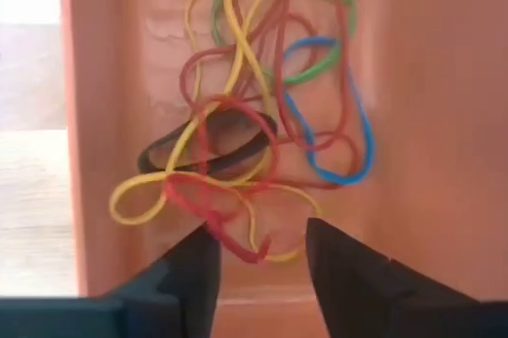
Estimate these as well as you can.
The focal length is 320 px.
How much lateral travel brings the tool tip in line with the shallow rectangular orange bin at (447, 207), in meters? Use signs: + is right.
+0.069

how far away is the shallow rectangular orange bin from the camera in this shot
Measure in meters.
0.120

